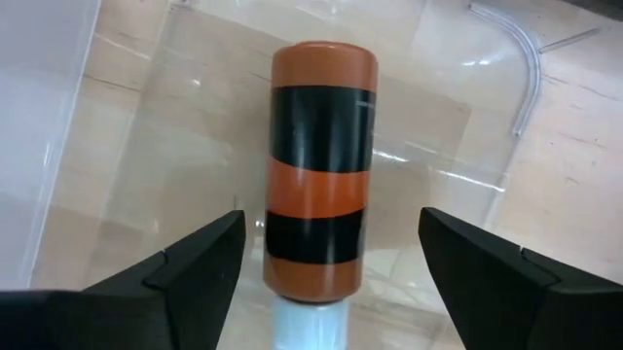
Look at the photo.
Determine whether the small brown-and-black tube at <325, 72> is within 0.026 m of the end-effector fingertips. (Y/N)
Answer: N
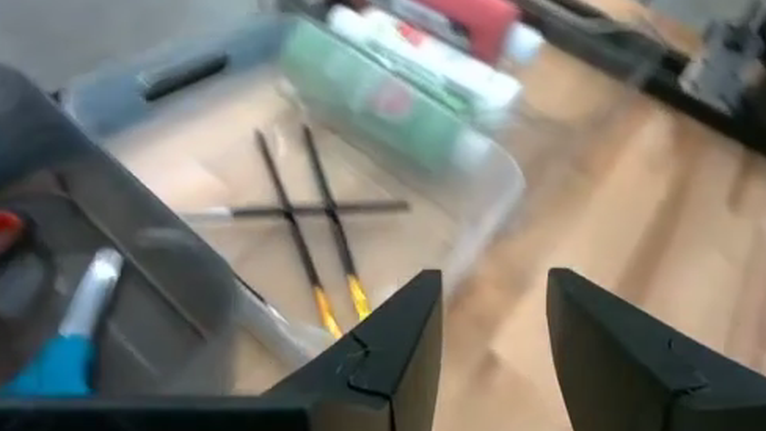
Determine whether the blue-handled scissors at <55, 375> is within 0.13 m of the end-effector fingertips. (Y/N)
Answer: N
